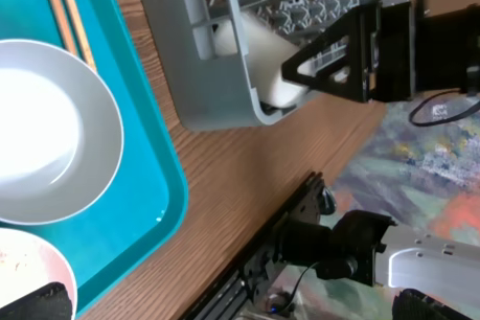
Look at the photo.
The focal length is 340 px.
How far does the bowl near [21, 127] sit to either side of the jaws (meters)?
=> From here, 0.158 m left.
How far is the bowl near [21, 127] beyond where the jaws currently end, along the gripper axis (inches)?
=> 6.8 in along the approach axis.
